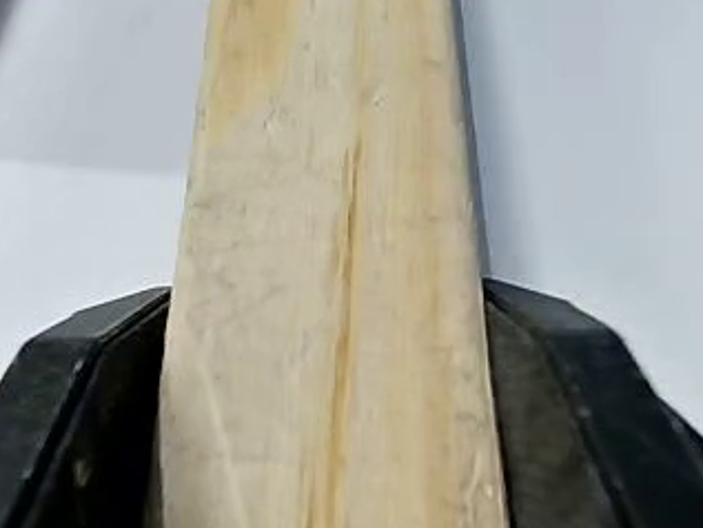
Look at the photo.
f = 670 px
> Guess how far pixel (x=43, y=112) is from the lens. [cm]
11.8 cm
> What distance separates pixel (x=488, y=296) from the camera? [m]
0.088 m
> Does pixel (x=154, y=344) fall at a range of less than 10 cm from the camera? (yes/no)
yes
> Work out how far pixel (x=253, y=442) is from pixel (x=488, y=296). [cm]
3.5 cm
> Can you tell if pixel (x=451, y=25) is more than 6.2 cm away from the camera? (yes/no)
yes
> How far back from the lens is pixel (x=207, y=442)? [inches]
3.0 in
